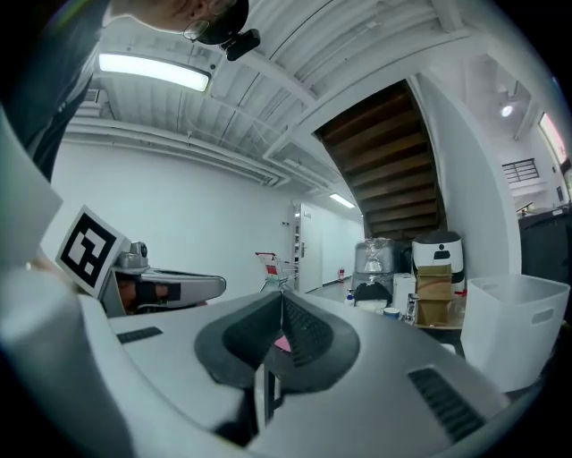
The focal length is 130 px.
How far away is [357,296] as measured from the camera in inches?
43.89

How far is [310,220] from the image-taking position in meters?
3.164

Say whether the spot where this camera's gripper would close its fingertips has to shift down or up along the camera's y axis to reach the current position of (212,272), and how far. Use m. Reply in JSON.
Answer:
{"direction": "down", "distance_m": 0.627}

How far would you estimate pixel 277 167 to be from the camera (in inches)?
89.96

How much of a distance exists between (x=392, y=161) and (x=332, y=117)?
1.005 metres

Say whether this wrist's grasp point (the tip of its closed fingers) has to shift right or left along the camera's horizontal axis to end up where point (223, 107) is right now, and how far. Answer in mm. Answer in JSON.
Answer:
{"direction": "left", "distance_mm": 758}

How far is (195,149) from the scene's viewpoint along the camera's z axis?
59.92 inches

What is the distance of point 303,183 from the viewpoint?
3.145 metres

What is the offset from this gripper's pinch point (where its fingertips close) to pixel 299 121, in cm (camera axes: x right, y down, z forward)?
(17.8, -125.2, 120.6)

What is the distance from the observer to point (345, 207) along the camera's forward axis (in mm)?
4593

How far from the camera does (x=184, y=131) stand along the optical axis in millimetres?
1508

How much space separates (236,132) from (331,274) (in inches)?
152.15

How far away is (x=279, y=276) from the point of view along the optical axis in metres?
2.062

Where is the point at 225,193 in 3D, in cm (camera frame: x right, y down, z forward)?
(-97.5, -53.3, 208.8)

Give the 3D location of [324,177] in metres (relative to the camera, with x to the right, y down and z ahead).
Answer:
(0.848, -1.030, 2.713)

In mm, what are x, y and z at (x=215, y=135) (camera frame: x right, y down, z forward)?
(-1063, -1394, 1718)

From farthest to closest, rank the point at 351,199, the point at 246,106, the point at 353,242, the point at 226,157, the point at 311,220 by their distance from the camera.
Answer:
the point at 353,242 > the point at 351,199 > the point at 311,220 > the point at 226,157 > the point at 246,106

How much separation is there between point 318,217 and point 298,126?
235.9 cm

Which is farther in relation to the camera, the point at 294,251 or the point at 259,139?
the point at 294,251

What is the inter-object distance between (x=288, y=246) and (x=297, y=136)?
1.978 m

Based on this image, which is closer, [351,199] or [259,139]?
[259,139]

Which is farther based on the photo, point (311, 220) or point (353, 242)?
point (353, 242)

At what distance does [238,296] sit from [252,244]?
0.888m

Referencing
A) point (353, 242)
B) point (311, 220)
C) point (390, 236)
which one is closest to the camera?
point (390, 236)

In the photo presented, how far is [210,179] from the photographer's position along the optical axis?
6.382ft

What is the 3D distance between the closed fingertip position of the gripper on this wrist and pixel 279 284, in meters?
2.128

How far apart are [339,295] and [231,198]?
9.390 ft
